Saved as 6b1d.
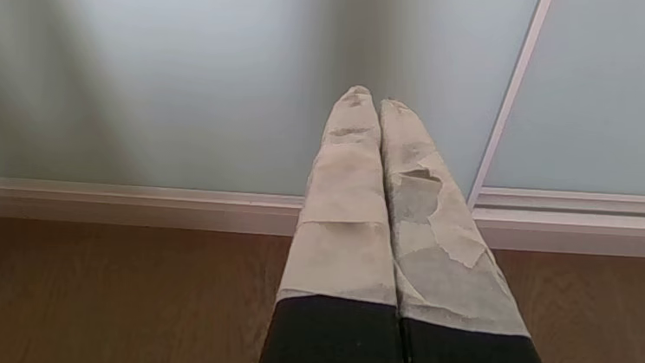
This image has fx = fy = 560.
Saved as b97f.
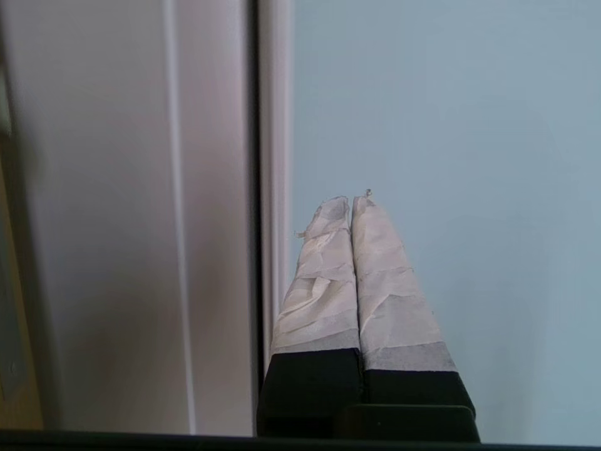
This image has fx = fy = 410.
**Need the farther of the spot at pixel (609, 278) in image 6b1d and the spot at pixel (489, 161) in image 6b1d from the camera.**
Given the spot at pixel (609, 278) in image 6b1d and the spot at pixel (489, 161) in image 6b1d, the farther one from the lens is the spot at pixel (609, 278) in image 6b1d.

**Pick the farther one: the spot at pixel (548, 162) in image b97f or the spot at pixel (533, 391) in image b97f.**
Of the spot at pixel (548, 162) in image b97f and the spot at pixel (533, 391) in image b97f, the camera is farther from the spot at pixel (533, 391) in image b97f.

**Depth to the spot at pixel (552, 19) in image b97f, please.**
From where the picture was taken, the spot at pixel (552, 19) in image b97f is about 13.7 inches away.

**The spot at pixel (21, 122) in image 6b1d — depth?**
The spot at pixel (21, 122) in image 6b1d appears at a camera distance of 28.6 inches.

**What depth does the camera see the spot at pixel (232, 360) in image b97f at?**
Relative to the camera, the spot at pixel (232, 360) in image b97f sits at a depth of 14.9 inches.

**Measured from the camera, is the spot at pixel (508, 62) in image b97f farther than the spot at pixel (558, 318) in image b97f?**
no

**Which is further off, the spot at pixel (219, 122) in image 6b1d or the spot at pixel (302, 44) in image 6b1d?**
As for the spot at pixel (219, 122) in image 6b1d and the spot at pixel (302, 44) in image 6b1d, the farther away is the spot at pixel (219, 122) in image 6b1d.

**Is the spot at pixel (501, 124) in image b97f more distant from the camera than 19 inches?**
no

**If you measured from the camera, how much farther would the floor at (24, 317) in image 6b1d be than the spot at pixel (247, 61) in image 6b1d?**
The floor at (24, 317) in image 6b1d is more remote from the camera than the spot at pixel (247, 61) in image 6b1d by 6.0 inches.

